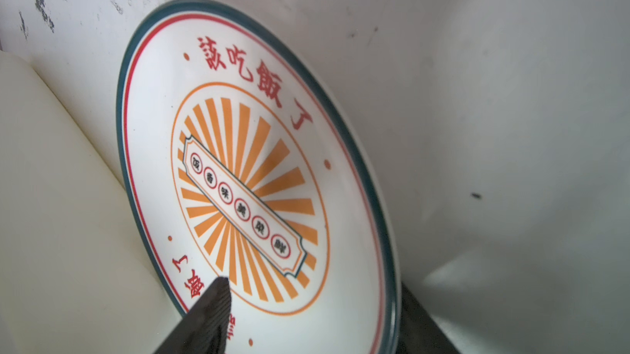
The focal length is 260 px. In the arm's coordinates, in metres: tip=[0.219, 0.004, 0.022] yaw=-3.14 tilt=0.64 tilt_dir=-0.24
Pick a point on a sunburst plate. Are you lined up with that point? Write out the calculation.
Sunburst plate: pixel (250, 174)
Where the gripper would land, going straight down: (315, 282)
Error right in the image ≈ -0.036 m
Error up in the image ≈ 0.031 m
Image right, in the arm's axes = (cos(yaw), sin(yaw)) = (cos(-3.14), sin(-3.14)) = (-1.000, -0.002)
Image up, in the arm's axes = (-sin(yaw), cos(yaw)) = (0.002, -1.000)
Move = error right × image right + error up × image up = -0.036 × (-1.000, -0.002) + 0.031 × (0.002, -1.000) = (0.036, -0.031) m
Goal = tip + move = (0.219, 0.004) + (0.036, -0.031) = (0.255, -0.027) m
Length of the move = √(0.036² + (-0.031)²) = 0.048 m
Lined up (within 0.02 m)? 0.048 ≥ 0.02, so no
